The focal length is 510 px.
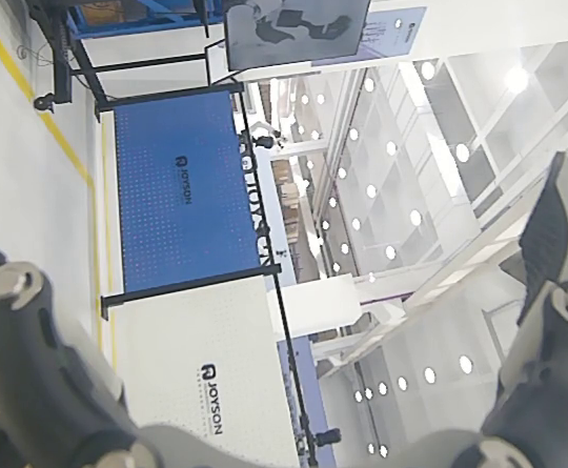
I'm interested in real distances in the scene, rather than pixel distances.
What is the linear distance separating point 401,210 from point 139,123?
15.397 ft

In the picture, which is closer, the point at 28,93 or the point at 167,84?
the point at 28,93

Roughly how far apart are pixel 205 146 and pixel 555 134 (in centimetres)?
374.6

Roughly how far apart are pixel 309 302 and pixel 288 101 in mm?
2750

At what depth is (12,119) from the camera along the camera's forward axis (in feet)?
7.45

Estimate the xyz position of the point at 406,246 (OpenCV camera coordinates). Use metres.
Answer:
(1.829, 0.189, 7.611)

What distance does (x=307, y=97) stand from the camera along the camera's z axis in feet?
22.71

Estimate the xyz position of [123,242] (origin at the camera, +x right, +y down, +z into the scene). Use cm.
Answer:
(-107.1, 5.1, 348.4)

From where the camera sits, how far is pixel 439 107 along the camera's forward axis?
6.45 m

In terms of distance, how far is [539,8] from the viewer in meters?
3.35

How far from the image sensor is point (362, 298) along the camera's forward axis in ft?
24.14

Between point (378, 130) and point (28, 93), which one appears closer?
point (28, 93)

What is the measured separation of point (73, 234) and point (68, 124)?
27.05 inches

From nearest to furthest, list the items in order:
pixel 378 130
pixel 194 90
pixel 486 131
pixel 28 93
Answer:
pixel 28 93
pixel 194 90
pixel 486 131
pixel 378 130

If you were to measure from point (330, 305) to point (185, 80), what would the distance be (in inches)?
161.60

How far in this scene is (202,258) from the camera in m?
3.46

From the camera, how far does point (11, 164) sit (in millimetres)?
2208

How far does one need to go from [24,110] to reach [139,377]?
5.539 feet

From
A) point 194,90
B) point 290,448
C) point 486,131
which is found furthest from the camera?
point 486,131

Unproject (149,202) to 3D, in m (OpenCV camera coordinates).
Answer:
(-0.933, -0.221, 3.577)

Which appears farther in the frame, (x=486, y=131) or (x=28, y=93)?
(x=486, y=131)

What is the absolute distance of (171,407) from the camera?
317.0cm

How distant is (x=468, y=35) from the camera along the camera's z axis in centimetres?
350.6
